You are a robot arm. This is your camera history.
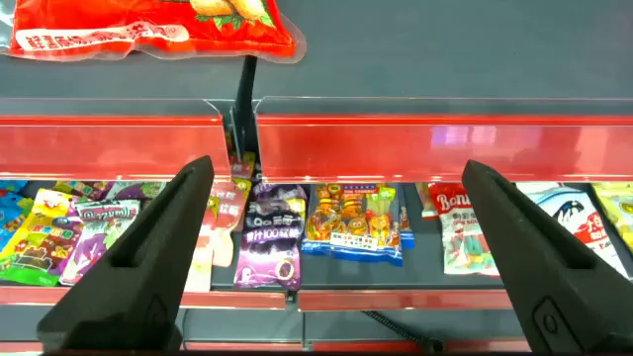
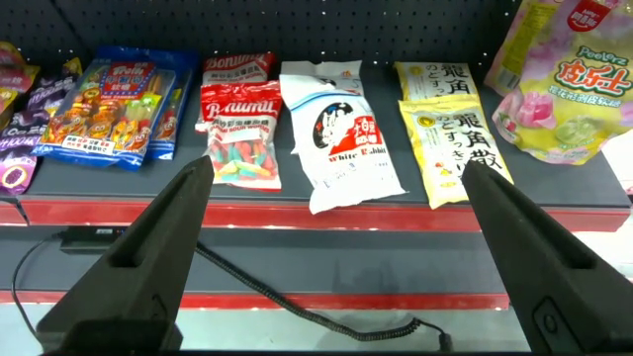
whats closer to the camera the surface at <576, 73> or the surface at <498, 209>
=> The surface at <498, 209>.
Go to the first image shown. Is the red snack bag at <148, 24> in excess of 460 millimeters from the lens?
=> No.
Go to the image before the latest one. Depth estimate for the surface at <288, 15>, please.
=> 213 millimeters.
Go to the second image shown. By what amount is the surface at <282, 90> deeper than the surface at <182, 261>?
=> 360 millimeters.
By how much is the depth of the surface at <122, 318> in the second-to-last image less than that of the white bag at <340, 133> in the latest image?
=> 384 millimeters.
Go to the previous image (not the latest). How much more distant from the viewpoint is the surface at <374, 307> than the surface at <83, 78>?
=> 333 millimeters.
